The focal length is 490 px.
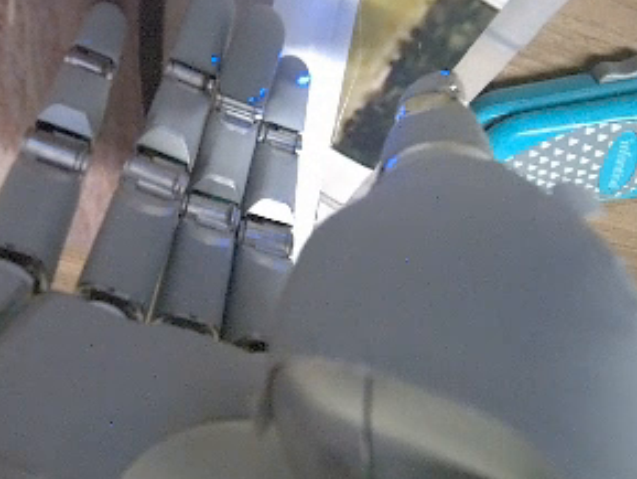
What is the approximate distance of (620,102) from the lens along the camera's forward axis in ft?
0.668

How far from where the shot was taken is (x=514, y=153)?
0.213m

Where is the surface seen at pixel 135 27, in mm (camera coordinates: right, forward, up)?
(-74, 183, 79)

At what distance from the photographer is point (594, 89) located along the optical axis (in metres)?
0.209

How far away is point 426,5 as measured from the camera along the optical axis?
0.190 m

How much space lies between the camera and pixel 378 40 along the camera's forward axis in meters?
0.199

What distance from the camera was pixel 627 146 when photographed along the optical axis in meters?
0.210

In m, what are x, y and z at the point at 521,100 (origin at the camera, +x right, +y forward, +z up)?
(0.078, 0.211, 0.052)

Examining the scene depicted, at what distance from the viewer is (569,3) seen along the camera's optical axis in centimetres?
19.9

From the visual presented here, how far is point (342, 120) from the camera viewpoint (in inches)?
8.88

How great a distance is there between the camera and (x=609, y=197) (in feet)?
0.757

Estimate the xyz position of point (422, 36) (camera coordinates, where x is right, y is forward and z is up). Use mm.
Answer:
(39, 199, 74)
